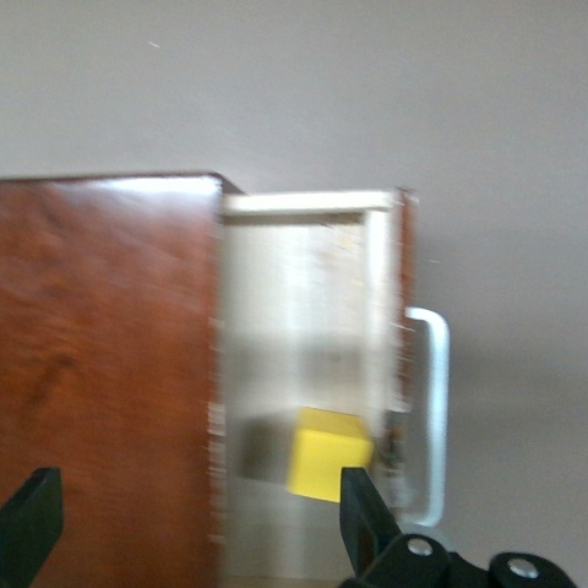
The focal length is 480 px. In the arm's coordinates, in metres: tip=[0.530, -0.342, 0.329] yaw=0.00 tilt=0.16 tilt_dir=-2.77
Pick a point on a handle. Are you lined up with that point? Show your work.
Handle: at (436, 324)
Going straight down, the gripper lands at: (260, 337)
Offset right in the image ≈ 0.163 m
Offset up in the image ≈ -0.011 m (measured parallel to the ground, though from here the point appears above the landing spot)
Image right, in the arm's axes = (cos(yaw), sin(yaw)) = (cos(0.00), sin(0.00)) = (1.000, 0.000)
Image up, in the arm's axes = (-sin(yaw), cos(yaw)) = (0.000, 1.000)
Move = offset right × image right + offset up × image up = 0.163 × (1.000, 0.000) + (-0.011) × (0.000, 1.000) = (0.163, -0.011) m
Goal = tip + move = (0.530, -0.342) + (0.163, -0.011) = (0.693, -0.353) m
Distance to move = √(0.163² + (-0.011)²) = 0.163 m
Lined up (within 0.02 m)? 0.163 ≥ 0.02, so no
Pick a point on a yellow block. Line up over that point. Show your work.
Yellow block: at (332, 441)
Going straight down, the gripper lands at: (260, 337)
Offset right in the image ≈ 0.054 m
Offset up in the image ≈ -0.060 m
Image right, in the arm's axes = (cos(yaw), sin(yaw)) = (cos(0.00), sin(0.00)) = (1.000, 0.000)
Image up, in the arm's axes = (-sin(yaw), cos(yaw)) = (0.000, 1.000)
Move = offset right × image right + offset up × image up = 0.054 × (1.000, 0.000) + (-0.060) × (0.000, 1.000) = (0.054, -0.060) m
Goal = tip + move = (0.530, -0.342) + (0.054, -0.060) = (0.584, -0.402) m
Distance to move = √(0.054² + (-0.060)²) = 0.081 m
Already lined up (within 0.02 m)? 0.081 ≥ 0.02, so no
